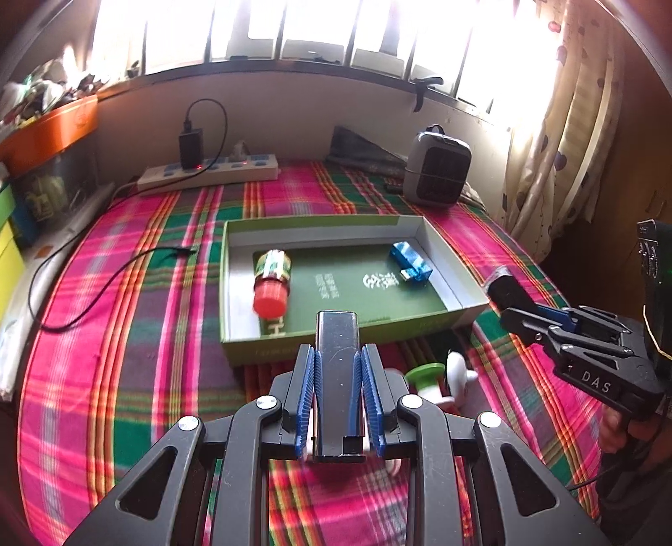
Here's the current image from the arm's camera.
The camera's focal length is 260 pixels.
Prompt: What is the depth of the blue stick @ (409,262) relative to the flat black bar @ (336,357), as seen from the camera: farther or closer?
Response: Farther.

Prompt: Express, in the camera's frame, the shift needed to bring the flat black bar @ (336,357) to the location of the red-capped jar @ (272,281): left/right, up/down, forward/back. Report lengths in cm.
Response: 5.0cm left, then 3.7cm up, then 8.4cm forward.

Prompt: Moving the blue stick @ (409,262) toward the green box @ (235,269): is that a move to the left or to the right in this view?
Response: Left.

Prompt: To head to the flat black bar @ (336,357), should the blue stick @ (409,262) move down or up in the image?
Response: Down.

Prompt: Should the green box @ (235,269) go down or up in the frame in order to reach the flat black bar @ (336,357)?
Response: Down.

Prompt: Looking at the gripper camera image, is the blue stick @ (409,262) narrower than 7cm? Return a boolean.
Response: True

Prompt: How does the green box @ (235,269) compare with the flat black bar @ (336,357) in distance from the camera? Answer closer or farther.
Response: Farther.

